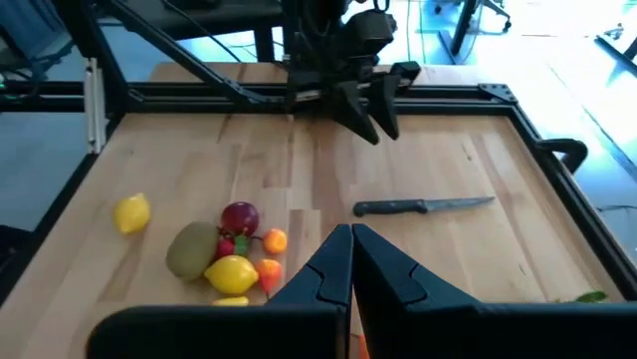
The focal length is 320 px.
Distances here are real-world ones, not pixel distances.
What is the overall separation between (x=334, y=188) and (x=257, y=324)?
0.449 metres

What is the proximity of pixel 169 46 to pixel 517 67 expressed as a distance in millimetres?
2593

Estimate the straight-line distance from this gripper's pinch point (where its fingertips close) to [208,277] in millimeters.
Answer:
304

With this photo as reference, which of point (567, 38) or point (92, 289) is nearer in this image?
point (92, 289)

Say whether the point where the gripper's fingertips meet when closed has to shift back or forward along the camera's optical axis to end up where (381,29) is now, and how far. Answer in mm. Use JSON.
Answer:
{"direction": "forward", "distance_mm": 242}

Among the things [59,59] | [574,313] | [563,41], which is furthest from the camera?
[563,41]

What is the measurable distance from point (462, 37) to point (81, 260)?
2756 millimetres

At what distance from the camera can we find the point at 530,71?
2352 millimetres

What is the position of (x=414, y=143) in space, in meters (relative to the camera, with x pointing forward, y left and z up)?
(0.556, -0.155, 0.061)

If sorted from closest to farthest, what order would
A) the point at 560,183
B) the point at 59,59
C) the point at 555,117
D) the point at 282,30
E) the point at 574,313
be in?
the point at 574,313 → the point at 560,183 → the point at 282,30 → the point at 555,117 → the point at 59,59

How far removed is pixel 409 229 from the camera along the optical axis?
0.438 meters

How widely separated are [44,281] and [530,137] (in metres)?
0.732

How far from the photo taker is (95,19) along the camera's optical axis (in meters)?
0.479

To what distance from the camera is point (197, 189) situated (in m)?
0.474

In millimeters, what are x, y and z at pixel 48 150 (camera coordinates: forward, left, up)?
(1678, 1455, 151)

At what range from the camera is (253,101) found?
582 mm

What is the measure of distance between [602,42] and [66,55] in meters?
4.203

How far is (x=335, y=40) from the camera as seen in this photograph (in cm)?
39.0

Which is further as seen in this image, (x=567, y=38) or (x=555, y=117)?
(x=567, y=38)

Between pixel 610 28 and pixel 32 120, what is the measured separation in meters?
4.359

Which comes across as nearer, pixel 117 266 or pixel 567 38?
pixel 117 266

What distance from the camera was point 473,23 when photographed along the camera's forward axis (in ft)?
9.190

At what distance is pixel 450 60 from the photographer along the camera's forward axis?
7.918 feet

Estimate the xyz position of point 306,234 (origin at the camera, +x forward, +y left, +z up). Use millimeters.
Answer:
(429, 25, -74)

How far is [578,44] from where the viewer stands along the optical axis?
264.9 cm

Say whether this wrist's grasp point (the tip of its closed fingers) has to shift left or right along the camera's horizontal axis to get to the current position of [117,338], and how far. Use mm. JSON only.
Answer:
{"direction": "left", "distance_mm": 33}

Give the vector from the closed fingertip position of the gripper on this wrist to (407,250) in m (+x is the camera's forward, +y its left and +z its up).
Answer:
(0.308, -0.097, -0.075)
